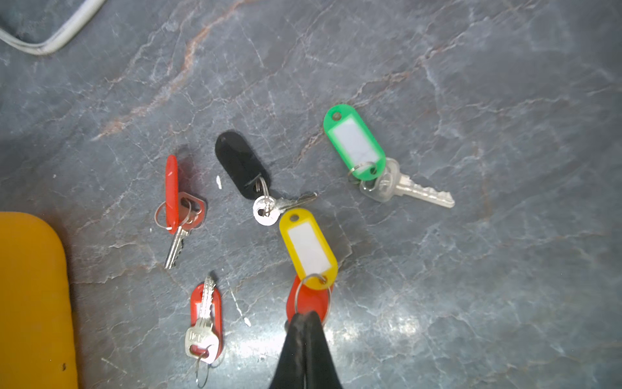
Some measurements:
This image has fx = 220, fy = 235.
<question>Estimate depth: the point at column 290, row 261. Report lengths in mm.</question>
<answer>141 mm, roughly.</answer>
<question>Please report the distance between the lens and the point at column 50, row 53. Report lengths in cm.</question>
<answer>Approximately 17.6 cm.</answer>
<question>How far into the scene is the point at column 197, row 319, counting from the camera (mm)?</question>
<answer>Looks like 148 mm.</answer>
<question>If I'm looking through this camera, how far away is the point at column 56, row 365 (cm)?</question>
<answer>I'd say 15.0 cm.</answer>
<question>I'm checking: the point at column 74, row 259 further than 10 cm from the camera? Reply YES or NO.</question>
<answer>YES</answer>
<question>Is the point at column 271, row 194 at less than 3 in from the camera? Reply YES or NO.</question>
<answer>NO</answer>
